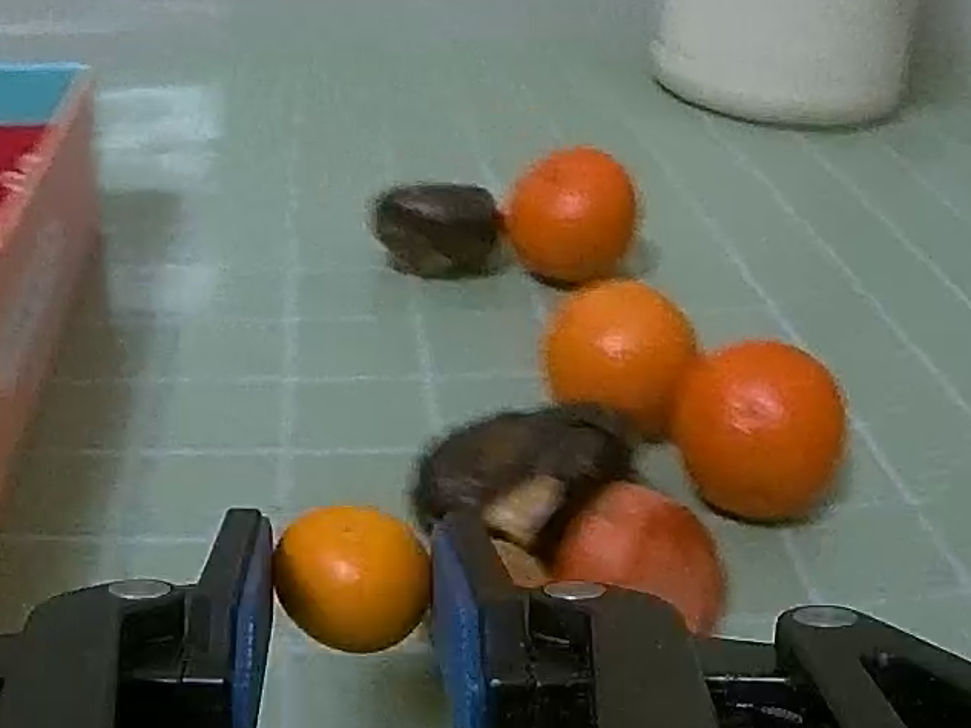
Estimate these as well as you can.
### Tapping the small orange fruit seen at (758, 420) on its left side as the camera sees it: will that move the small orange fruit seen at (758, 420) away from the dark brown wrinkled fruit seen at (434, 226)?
yes

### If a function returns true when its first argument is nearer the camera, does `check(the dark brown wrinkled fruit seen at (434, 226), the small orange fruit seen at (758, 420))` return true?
no

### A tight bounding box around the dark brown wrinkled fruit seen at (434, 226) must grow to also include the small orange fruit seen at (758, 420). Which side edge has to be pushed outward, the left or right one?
right

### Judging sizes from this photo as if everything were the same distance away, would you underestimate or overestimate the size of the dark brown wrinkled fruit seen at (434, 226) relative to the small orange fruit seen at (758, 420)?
underestimate

